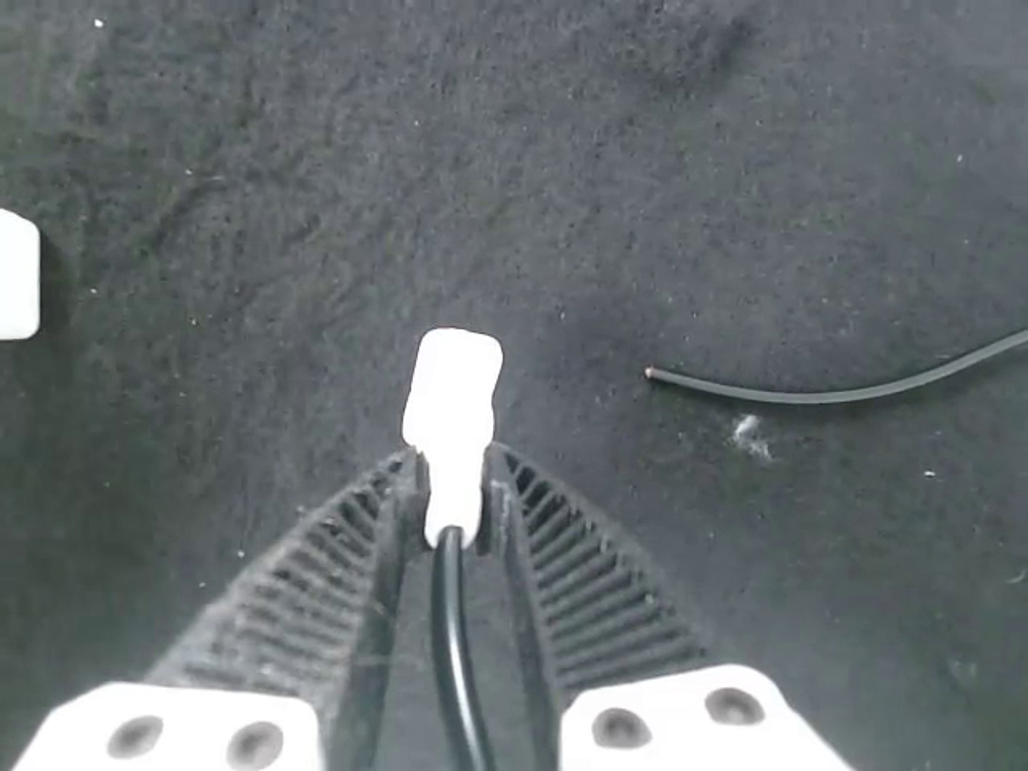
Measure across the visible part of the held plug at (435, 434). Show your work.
Actual size ≈ 1.7 cm
Edges: (401, 430), (491, 442)
Apparent size = √((491 - 401)² + (442 - 430)²) = 91 px
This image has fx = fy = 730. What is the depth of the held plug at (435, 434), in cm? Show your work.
Depth = focal length · actual size / apparent size = 730 · 1.7 / 91 = 13.6 cm
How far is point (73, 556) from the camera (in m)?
0.18
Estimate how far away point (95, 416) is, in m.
0.18
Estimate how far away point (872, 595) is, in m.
0.18
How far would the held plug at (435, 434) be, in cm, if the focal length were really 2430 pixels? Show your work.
Depth = focal length · actual size / apparent size = 2430 · 1.7 / 91 = 45.4 cm
